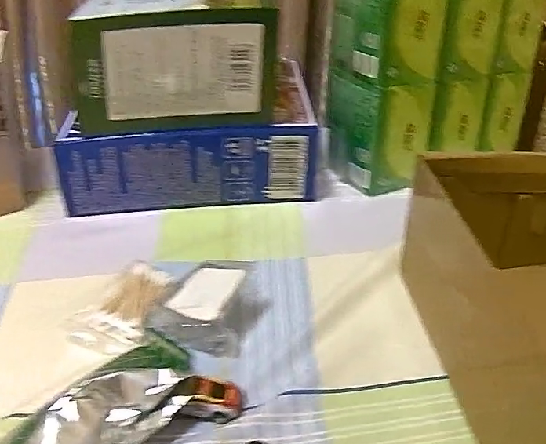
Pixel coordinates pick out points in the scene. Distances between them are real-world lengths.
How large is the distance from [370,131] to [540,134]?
30.5 cm

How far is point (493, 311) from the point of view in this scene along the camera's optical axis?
1.121 ft

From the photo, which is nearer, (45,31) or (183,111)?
(183,111)

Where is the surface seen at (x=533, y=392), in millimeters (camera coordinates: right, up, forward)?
(145, -94, 296)

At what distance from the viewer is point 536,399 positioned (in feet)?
0.962

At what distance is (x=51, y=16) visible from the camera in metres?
1.432

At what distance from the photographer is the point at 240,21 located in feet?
1.759

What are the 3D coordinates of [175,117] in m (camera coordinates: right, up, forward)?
(-0.101, 0.107, 0.585)

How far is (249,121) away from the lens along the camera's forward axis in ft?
1.961

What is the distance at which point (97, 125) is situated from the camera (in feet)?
1.904

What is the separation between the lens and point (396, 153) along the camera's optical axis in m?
0.651

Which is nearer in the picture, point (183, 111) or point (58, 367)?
point (58, 367)

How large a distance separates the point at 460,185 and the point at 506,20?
0.868ft

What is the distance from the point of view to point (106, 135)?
1.928 feet

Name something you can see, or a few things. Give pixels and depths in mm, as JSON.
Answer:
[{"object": "toy car", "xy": [211, 402], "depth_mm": 404}, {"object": "silver foil bag", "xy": [101, 432], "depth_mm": 373}, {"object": "checked tablecloth", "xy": [384, 432], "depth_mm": 398}, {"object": "green box", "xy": [180, 63], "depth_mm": 554}, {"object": "cotton swab packet", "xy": [132, 299], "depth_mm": 494}, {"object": "bagged white box", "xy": [211, 295], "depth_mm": 472}]

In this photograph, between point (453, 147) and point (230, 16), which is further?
point (453, 147)

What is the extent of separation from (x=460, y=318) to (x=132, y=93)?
37.6 cm

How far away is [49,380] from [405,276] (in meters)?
0.328
